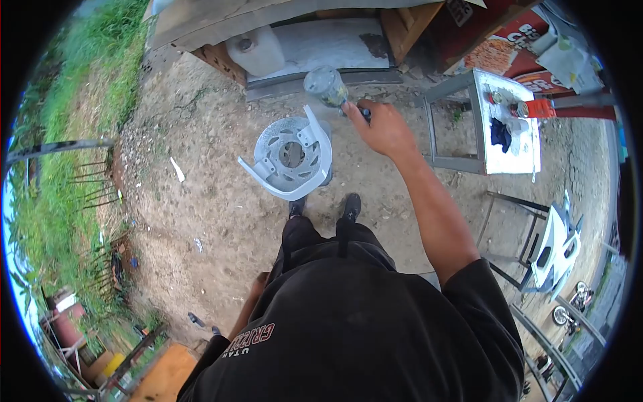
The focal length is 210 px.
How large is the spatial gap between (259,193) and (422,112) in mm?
1345

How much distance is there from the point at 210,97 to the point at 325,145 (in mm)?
1336

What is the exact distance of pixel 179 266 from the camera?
1.719 meters

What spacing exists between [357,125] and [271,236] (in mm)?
1367

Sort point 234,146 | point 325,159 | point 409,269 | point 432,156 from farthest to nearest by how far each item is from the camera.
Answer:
point 409,269
point 234,146
point 432,156
point 325,159

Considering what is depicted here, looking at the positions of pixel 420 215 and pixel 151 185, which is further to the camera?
pixel 151 185

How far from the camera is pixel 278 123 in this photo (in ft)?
1.956

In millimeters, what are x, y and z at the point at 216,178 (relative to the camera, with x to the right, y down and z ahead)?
(-818, -243, 1469)

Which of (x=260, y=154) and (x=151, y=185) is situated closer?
(x=260, y=154)

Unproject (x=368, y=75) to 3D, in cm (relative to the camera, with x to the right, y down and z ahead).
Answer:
(30.9, -84.6, 107.5)

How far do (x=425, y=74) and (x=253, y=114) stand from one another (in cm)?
128.1

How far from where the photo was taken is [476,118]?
0.626m

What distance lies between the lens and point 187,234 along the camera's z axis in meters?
1.683

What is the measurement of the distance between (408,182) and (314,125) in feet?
1.108

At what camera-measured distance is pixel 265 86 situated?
113.4 cm

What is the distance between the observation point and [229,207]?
1.550 meters

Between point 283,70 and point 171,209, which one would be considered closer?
point 283,70

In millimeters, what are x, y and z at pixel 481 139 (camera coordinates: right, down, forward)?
(688, -294, 635)

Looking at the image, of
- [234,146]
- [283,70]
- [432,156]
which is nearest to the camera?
[283,70]

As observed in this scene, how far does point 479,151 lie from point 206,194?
1.863 meters

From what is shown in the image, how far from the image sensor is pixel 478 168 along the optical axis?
70.4 centimetres

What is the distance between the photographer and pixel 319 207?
4.896 ft

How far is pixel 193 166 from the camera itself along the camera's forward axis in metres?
1.477
